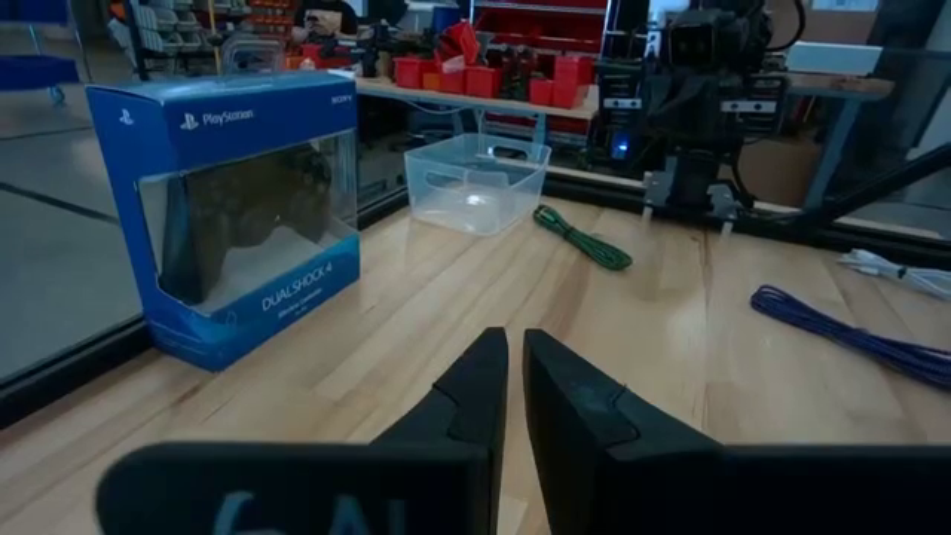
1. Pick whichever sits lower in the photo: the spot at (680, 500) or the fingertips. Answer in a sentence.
The spot at (680, 500) is lower in the photo.
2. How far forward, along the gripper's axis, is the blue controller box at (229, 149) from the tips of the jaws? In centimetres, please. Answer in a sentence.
In the pointing direction, the distance still to close between the jaws and the blue controller box at (229, 149) is 20.5cm.
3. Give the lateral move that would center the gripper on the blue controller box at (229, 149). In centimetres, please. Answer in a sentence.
The off-center distance of the blue controller box at (229, 149) from the gripper centerline is 16.4cm to the left.
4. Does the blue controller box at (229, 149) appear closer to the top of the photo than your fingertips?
Yes.
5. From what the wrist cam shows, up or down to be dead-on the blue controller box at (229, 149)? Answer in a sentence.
In the camera picture, the vertical way to aim at the blue controller box at (229, 149) is up.
